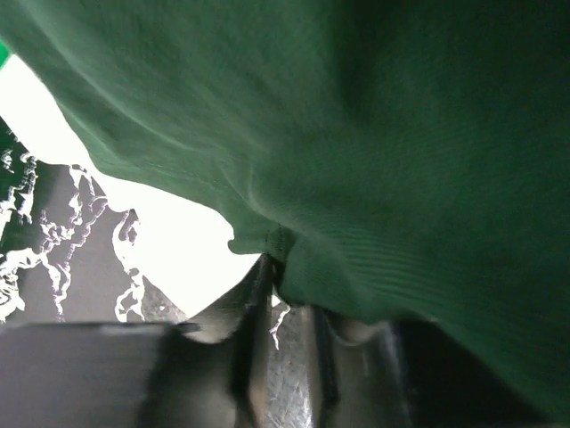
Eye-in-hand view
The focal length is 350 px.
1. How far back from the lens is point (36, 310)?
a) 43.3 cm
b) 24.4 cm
b
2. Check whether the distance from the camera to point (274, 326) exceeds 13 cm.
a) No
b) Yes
b
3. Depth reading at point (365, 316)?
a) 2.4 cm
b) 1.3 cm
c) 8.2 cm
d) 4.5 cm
c
